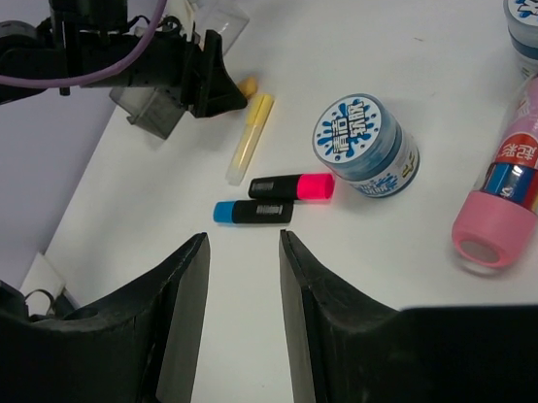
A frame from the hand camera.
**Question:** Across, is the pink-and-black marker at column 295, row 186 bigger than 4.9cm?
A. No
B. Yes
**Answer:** A

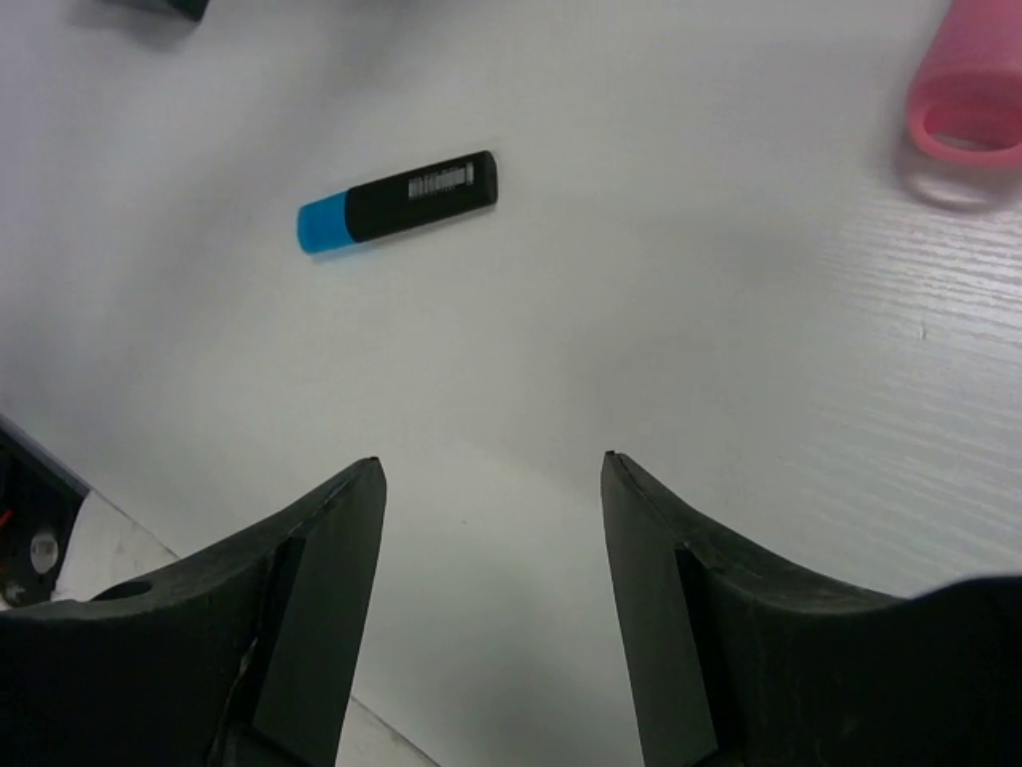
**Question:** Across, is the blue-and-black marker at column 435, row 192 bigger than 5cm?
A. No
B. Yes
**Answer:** A

